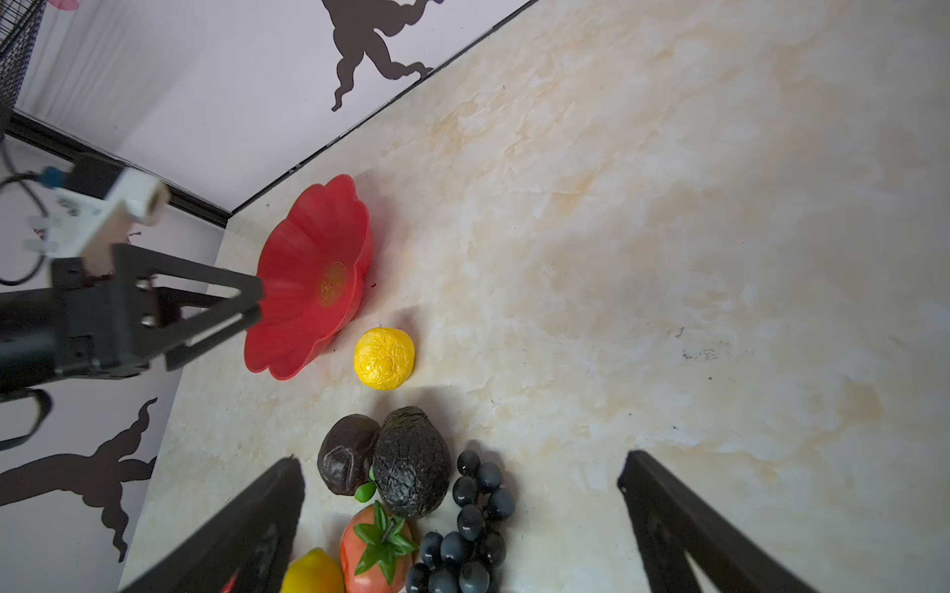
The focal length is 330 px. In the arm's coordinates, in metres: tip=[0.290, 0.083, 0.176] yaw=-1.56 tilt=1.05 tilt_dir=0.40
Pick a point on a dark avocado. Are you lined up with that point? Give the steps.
Dark avocado: at (410, 460)
Spot straight below the gripper: (605, 471)
Gap right in the image ≈ -0.123 m
Gap up in the image ≈ 0.005 m
Image right, in the arm's axes = (cos(yaw), sin(yaw)) = (cos(-1.56), sin(-1.56)) = (0.011, -1.000)
Image up, in the arm's axes = (-sin(yaw), cos(yaw)) = (1.000, 0.011)
Move = gap right * image right + gap up * image up = -0.123 * (0.011, -1.000) + 0.005 * (1.000, 0.011) = (0.004, 0.123) m
Goal = tip + move = (0.290, 0.083) + (0.004, 0.123) = (0.294, 0.206) m
Distance to move = sqrt(0.004^2 + 0.123^2) = 0.123 m
Lined up (within 0.02 m)? 0.123 >= 0.02, so no
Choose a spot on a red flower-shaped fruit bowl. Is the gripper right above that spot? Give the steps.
Red flower-shaped fruit bowl: at (318, 248)
Spot straight below the gripper: (605, 471)
Gap right in the image ≈ -0.316 m
Gap up in the image ≈ 0.246 m
Image right, in the arm's axes = (cos(yaw), sin(yaw)) = (cos(-1.56), sin(-1.56)) = (0.011, -1.000)
Image up, in the arm's axes = (-sin(yaw), cos(yaw)) = (1.000, 0.011)
Move = gap right * image right + gap up * image up = -0.316 * (0.011, -1.000) + 0.246 * (1.000, 0.011) = (0.243, 0.319) m
Goal = tip + move = (0.290, 0.083) + (0.243, 0.319) = (0.533, 0.402) m
Distance to move = sqrt(0.243^2 + 0.319^2) = 0.401 m
Lined up (within 0.02 m)? 0.401 >= 0.02, so no
